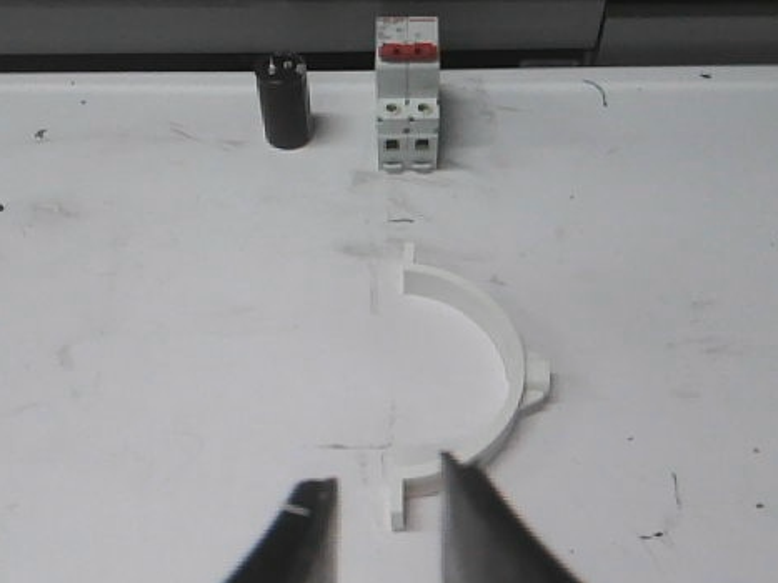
In the left-right direction, how far is the white breaker near x=407, y=40 from the fingers? -> right: 10 millimetres
How far away is the dark cylinder near x=280, y=72 from the hand's fingertips? -> 390 millimetres
Give the vertical distance between the gripper's pointing direction and the white breaker near x=407, y=40 in the hand-mounted camera view. -> up: 52 millimetres
Give the along-axis distance from the fingertip plane to the white breaker near x=407, y=40. -> 372 millimetres
